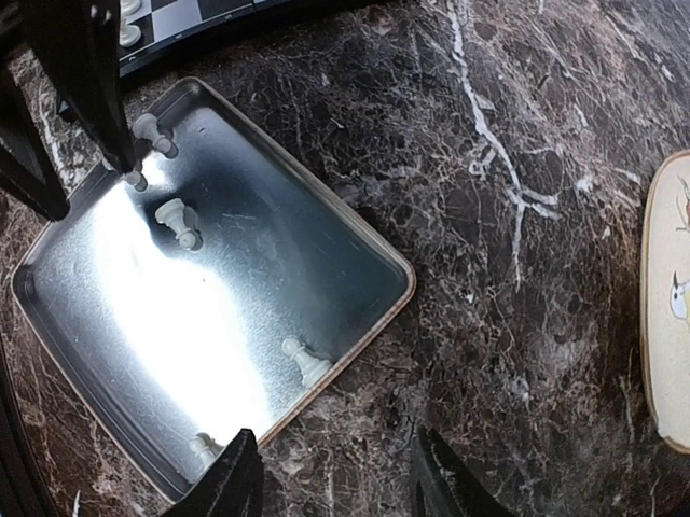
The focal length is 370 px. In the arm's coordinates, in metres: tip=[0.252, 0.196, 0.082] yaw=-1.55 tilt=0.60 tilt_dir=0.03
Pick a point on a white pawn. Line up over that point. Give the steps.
White pawn: at (313, 366)
Spot straight below the gripper: (338, 394)
Gap right in the image ≈ -0.011 m
Gap up in the image ≈ 0.015 m
Image right, in the arm's axes = (cos(yaw), sin(yaw)) = (cos(-1.55), sin(-1.55)) = (0.021, -1.000)
Image up, in the arm's axes = (-sin(yaw), cos(yaw)) = (1.000, 0.021)
Move = gap right × image right + gap up × image up = -0.011 × (0.021, -1.000) + 0.015 × (1.000, 0.021) = (0.015, 0.011) m
Target = tip + move = (0.252, 0.196) + (0.015, 0.011) = (0.267, 0.207) m
Length of the move = √(0.015² + 0.011²) = 0.019 m
Lined up to begin with (within 0.02 m)? 0.019 < 0.02, so yes
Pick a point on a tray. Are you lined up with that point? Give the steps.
Tray: at (166, 334)
Spot straight below the gripper: (338, 394)
Gap right in the image ≈ -0.085 m
Gap up in the image ≈ 0.027 m
Image right, in the arm's axes = (cos(yaw), sin(yaw)) = (cos(-1.55), sin(-1.55)) = (0.021, -1.000)
Image up, in the arm's axes = (-sin(yaw), cos(yaw)) = (1.000, 0.021)
Move = gap right × image right + gap up × image up = -0.085 × (0.021, -1.000) + 0.027 × (1.000, 0.021) = (0.025, 0.086) m
Target = tip + move = (0.252, 0.196) + (0.025, 0.086) = (0.277, 0.282) m
Length of the move = √(0.025² + 0.086²) = 0.090 m
Lined up (within 0.02 m)? 0.090 ≥ 0.02, so no
